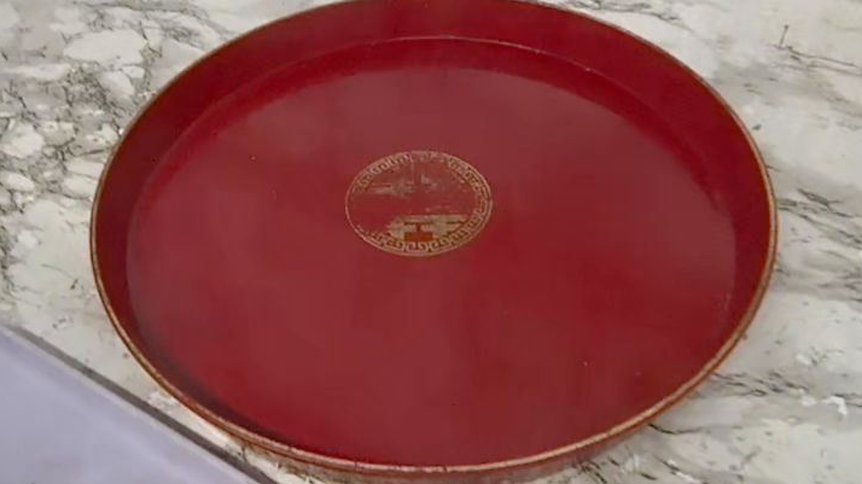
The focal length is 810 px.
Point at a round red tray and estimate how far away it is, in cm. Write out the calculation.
Location: (434, 215)
Opposite edges: (92, 241), (773, 241)
Apparent size = 773 - 92 = 681 px
Physical size ~ 29.1 cm
Distance = focal length * physical size / apparent size = 810 * 29.1 / 681 = 34.6 cm
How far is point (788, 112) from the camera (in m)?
0.421
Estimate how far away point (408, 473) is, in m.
0.266
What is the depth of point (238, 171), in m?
0.421
